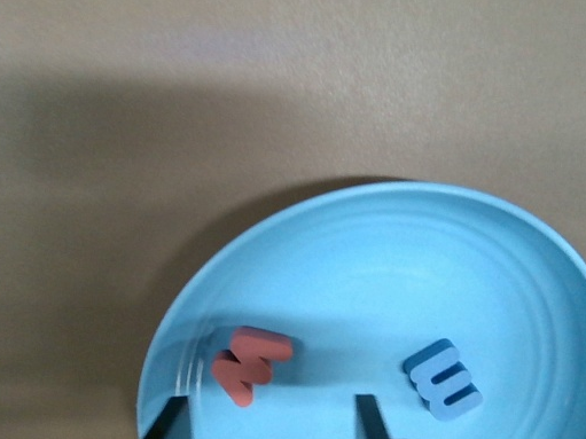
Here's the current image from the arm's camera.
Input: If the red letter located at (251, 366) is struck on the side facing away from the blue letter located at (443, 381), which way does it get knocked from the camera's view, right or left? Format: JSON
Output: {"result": "right"}
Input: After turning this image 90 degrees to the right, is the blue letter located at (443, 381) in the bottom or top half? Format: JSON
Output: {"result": "bottom"}
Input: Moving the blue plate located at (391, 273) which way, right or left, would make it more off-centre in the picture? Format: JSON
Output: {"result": "right"}
